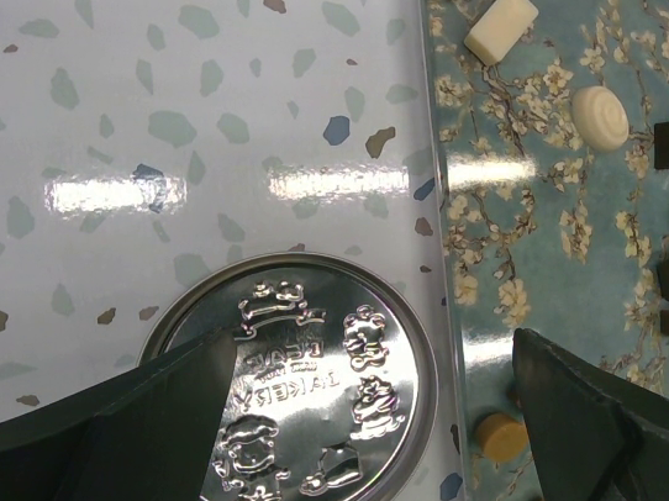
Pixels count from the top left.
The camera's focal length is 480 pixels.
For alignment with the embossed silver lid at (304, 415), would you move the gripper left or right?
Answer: left
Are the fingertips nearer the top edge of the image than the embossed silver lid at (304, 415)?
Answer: yes
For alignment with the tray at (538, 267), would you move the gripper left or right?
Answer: right
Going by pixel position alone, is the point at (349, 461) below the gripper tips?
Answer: yes
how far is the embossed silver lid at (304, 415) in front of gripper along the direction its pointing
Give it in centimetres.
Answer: 1.8 centimetres
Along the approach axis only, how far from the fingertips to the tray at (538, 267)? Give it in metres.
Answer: 0.091 metres
